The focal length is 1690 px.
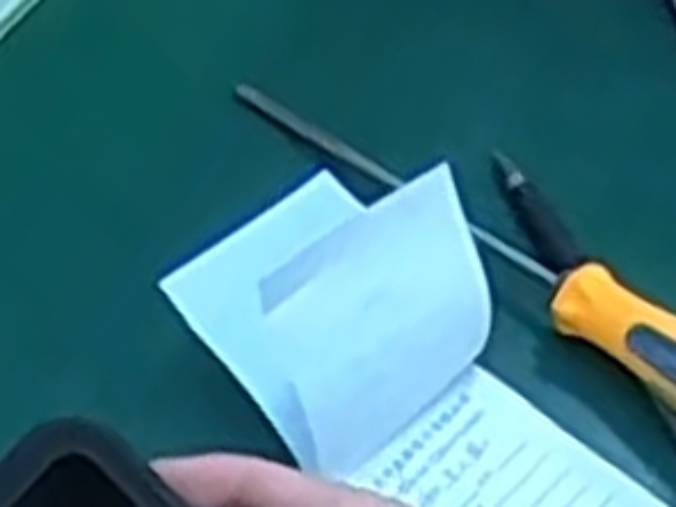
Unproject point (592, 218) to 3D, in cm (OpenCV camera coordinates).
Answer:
(8.1, -1.1, 54.3)

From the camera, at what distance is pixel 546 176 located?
1.817 feet

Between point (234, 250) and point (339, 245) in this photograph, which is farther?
point (234, 250)

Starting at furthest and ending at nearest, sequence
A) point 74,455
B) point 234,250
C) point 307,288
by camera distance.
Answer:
point 234,250 → point 307,288 → point 74,455

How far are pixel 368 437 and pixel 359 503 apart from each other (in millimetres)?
103

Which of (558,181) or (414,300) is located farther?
(558,181)

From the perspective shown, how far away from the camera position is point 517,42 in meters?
0.594

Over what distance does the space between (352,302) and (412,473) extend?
0.065 metres

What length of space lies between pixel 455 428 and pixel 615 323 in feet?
0.186

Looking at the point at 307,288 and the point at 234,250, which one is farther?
the point at 234,250

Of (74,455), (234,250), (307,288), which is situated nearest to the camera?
(74,455)

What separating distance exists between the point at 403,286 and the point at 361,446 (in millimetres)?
49

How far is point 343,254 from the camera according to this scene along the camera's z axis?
1.497 ft

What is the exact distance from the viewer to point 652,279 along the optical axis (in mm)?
542

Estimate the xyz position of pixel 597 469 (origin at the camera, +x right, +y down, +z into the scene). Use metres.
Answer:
(0.077, 0.064, 0.502)

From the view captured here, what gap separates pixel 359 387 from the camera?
475mm

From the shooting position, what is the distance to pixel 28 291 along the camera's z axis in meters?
0.556

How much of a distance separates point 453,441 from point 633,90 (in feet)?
0.479

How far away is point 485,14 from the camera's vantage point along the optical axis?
0.604 metres

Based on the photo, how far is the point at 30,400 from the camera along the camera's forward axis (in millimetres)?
542

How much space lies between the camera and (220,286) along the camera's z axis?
1.674ft

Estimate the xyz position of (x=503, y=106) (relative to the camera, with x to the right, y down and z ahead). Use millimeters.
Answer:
(56, -50, 578)

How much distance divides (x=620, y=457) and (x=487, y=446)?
3.9 cm
